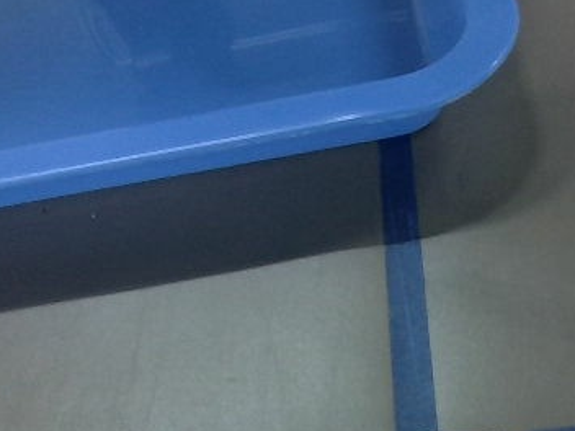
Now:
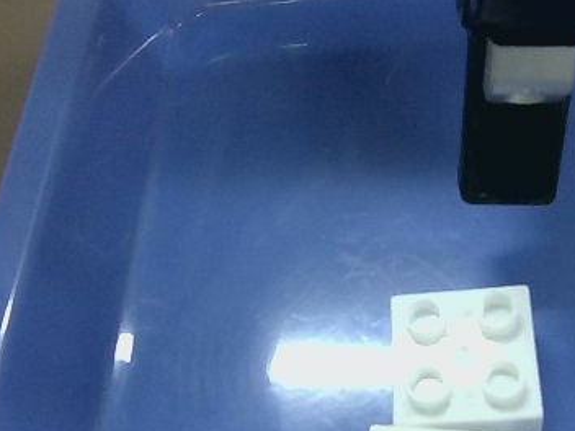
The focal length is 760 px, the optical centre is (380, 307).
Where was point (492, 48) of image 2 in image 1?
moved
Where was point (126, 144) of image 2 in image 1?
out of view
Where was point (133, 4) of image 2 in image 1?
out of view
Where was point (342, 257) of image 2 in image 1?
out of view
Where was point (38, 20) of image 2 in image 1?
out of view
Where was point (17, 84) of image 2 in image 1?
out of view
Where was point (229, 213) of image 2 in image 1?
out of view
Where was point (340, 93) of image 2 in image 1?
out of view
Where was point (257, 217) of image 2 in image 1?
out of view
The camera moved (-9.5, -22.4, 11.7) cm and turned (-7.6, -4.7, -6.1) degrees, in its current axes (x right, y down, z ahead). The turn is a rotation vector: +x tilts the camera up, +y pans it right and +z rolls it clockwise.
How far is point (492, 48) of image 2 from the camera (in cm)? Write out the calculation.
In image 1: it moved, so can't triangulate
Depth by eye ≈ 14.1 cm
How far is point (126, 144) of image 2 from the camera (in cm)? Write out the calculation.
In image 1: out of view, so can't triangulate
Depth by eye ≈ 22.9 cm
